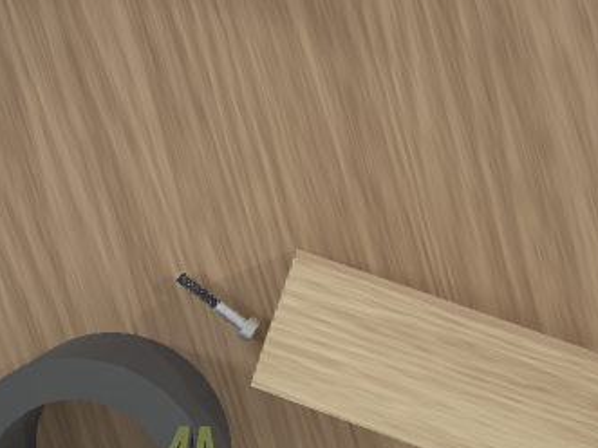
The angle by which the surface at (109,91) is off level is 0 degrees.
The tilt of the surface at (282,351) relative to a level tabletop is 0 degrees.
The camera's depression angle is 88 degrees.
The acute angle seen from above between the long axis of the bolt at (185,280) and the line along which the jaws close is 36 degrees.
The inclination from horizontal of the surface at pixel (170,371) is 90 degrees.
